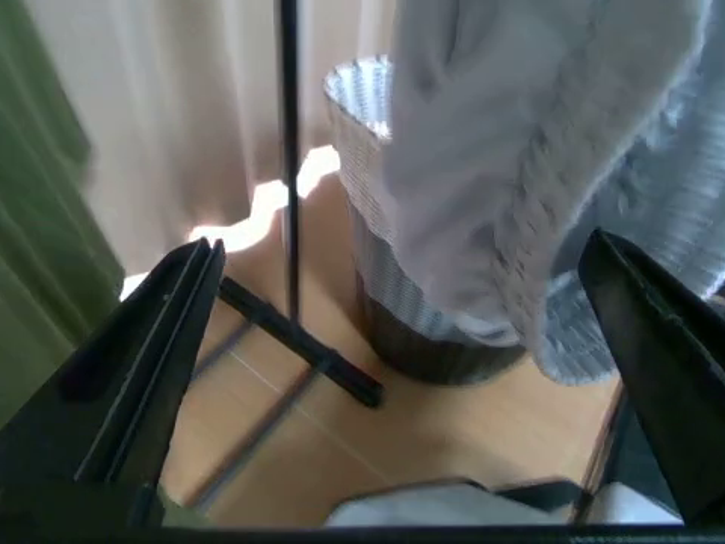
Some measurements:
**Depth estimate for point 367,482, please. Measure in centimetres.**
It's roughly 80.0 cm from the lens.

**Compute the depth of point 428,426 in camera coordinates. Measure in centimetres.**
About 86.0 cm.

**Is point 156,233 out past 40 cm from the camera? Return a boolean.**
true

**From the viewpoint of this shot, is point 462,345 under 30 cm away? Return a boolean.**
false

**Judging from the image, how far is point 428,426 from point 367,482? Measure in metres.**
0.142 m or so.

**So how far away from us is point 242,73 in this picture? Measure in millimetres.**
About 783 mm.

